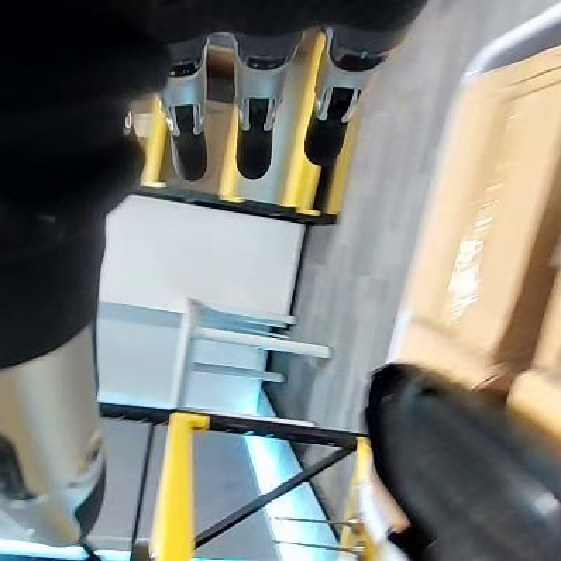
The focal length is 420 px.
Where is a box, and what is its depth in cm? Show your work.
Location: (481, 278)
Endpoints: (463, 342), (541, 52)
Apparent span = sqrt((541 - 463)**2 + (342 - 52)**2) = 300 px
Real span ~ 25.1 cm
Depth = focal length * real span / apparent span = 420 * 25.1 / 300 = 35.1 cm
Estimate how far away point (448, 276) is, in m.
0.411
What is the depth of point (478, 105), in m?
0.419
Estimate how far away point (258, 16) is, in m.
0.076
